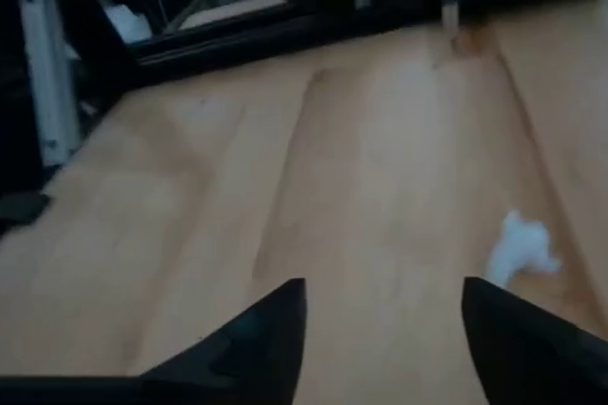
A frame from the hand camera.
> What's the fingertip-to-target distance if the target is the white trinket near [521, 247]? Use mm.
81 millimetres
